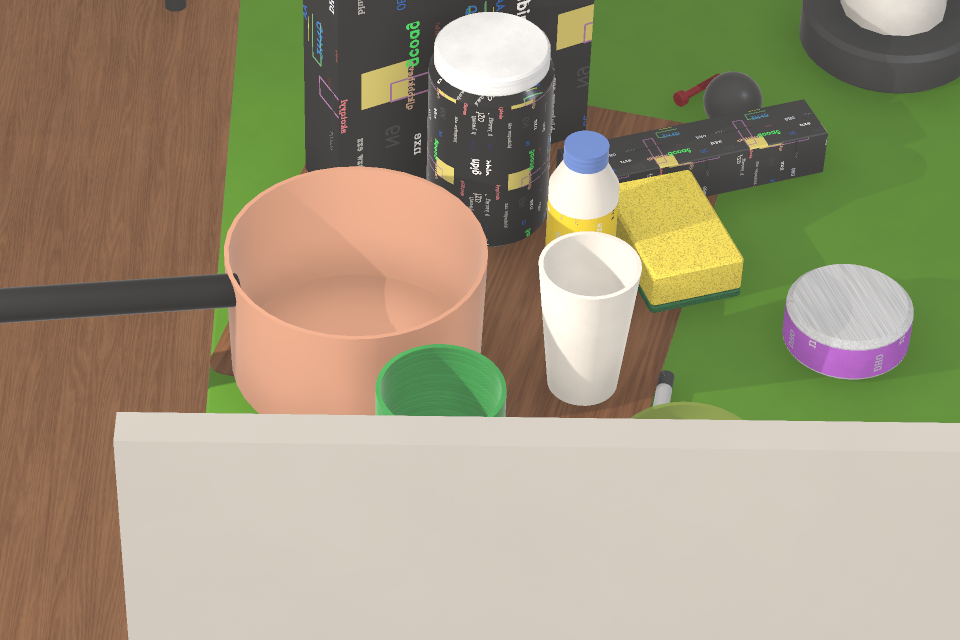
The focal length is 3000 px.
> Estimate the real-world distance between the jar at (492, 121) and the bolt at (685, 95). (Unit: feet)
0.8 feet.
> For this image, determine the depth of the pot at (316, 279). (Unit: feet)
6.7 feet.
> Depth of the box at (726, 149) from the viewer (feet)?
6.9 feet.
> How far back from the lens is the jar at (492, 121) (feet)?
6.6 feet.
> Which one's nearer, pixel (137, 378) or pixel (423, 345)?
Pixel (423, 345).
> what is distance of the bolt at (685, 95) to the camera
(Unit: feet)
7.2 feet.
